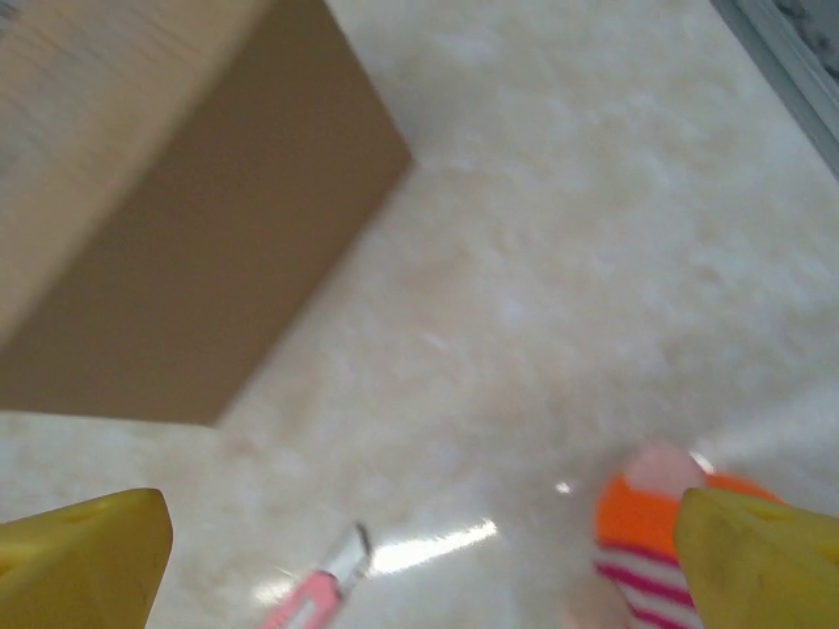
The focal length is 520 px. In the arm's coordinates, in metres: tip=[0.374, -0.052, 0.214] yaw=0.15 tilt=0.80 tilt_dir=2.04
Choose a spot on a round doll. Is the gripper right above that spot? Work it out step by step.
Round doll: at (656, 537)
Spot straight below the gripper: (537, 490)
Offset right in the picture ~ 0.051 m
Offset up in the picture ~ -0.017 m
Picture right, in the arm's axes = (cos(yaw), sin(yaw)) = (cos(0.15), sin(0.15)) = (0.989, 0.149)
Picture up, in the arm's axes = (-sin(yaw), cos(yaw)) = (-0.149, 0.989)
Move = offset right * picture right + offset up * picture up = 0.051 * (0.989, 0.149) + (-0.017) * (-0.149, 0.989) = (0.053, -0.009) m
New position = tip + move = (0.374, -0.052) + (0.053, -0.009) = (0.427, -0.061) m
Length of the move = sqrt(0.053**2 + (-0.009)**2) = 0.054 m
Lined up (within 0.02 m)? 0.054 >= 0.02, so no
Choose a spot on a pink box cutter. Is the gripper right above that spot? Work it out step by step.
Pink box cutter: at (315, 592)
Spot straight below the gripper: (537, 490)
Offset right in the picture ~ -0.128 m
Offset up in the picture ~ -0.057 m
Picture right, in the arm's axes = (cos(yaw), sin(yaw)) = (cos(0.15), sin(0.15)) = (0.989, 0.149)
Picture up, in the arm's axes = (-sin(yaw), cos(yaw)) = (-0.149, 0.989)
Move = offset right * picture right + offset up * picture up = -0.128 * (0.989, 0.149) + (-0.057) * (-0.149, 0.989) = (-0.118, -0.075) m
New position = tip + move = (0.374, -0.052) + (-0.118, -0.075) = (0.256, -0.127) m
Length of the move = sqrt((-0.118)**2 + (-0.075)**2) = 0.140 m
Lined up (within 0.02 m)? 0.140 >= 0.02, so no
